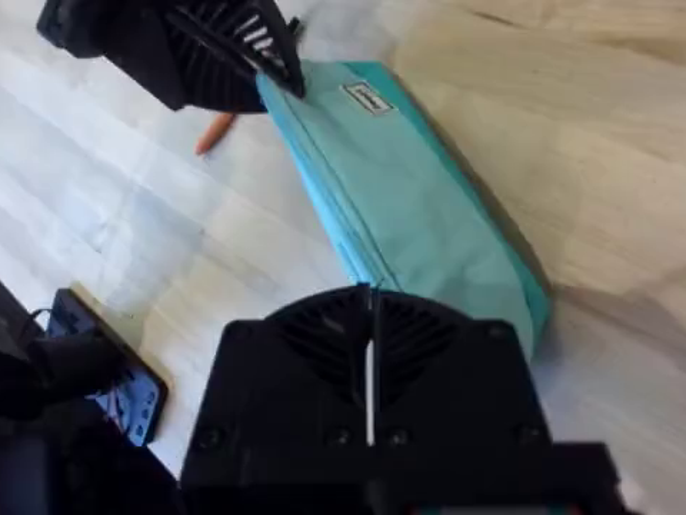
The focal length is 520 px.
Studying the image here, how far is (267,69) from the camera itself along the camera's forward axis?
296mm

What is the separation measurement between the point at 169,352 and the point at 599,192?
389mm

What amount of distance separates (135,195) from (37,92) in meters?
0.233

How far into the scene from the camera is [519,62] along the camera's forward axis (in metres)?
0.306

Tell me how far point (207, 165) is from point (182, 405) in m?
0.218

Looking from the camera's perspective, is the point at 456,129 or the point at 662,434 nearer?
the point at 662,434

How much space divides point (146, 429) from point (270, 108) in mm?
351

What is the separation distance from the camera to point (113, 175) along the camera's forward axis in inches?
21.37

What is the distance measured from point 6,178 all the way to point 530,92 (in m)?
0.651

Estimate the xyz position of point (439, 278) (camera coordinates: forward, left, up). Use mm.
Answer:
(255, -47, -10)

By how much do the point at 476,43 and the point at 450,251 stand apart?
145mm

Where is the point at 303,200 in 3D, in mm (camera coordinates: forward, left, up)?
(401, 30, 43)

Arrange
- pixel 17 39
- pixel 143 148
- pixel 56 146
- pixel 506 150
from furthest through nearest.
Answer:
1. pixel 17 39
2. pixel 56 146
3. pixel 143 148
4. pixel 506 150

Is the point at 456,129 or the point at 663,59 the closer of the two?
the point at 663,59

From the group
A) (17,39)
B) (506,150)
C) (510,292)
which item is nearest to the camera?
(510,292)

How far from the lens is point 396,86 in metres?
0.337

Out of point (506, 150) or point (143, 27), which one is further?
point (506, 150)

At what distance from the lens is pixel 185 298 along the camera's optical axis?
1.573ft

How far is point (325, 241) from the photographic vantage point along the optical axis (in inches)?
15.32

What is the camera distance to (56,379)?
48.0 centimetres

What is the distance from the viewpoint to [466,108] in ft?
1.066

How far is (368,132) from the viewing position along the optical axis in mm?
292

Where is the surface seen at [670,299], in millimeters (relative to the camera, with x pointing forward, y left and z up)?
(262, -169, -22)
